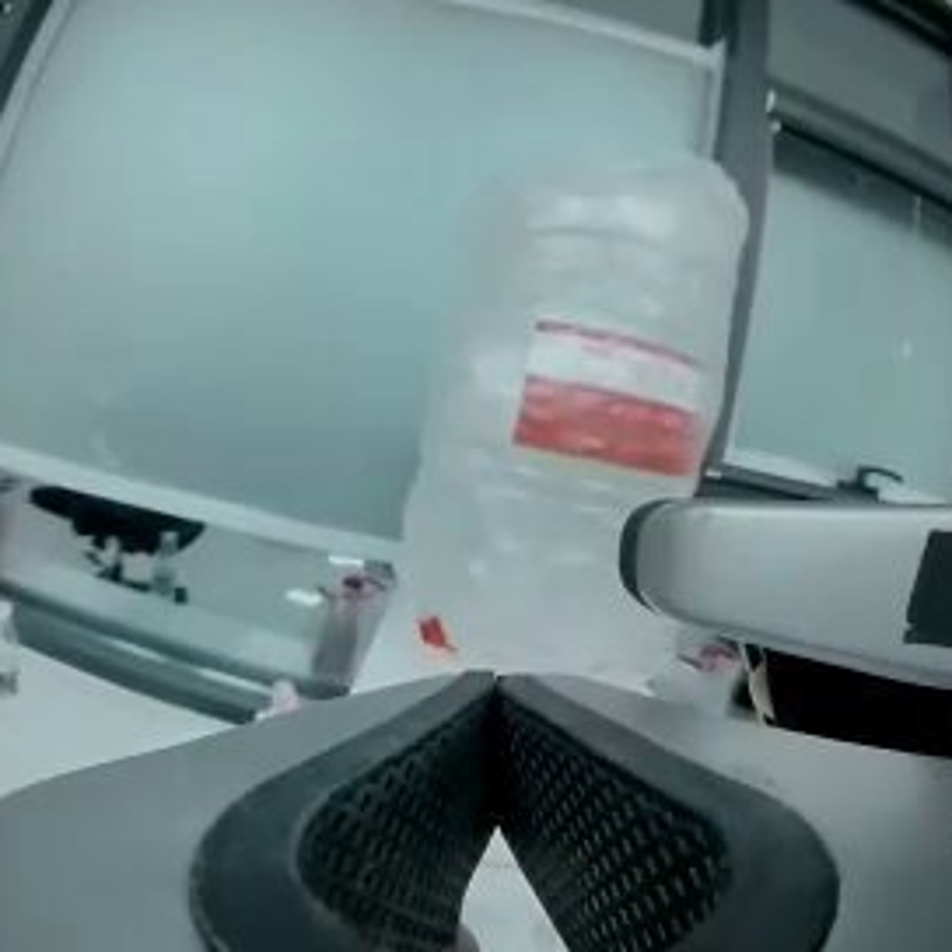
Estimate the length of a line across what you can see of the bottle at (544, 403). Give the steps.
Actual size ≈ 23.9 cm
Endpoints: (435, 382), (709, 436)
Size in the image = √((709 - 435)² + (436 - 382)²) = 279 px
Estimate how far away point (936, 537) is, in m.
0.07
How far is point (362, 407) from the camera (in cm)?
99.5
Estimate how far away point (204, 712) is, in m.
0.91
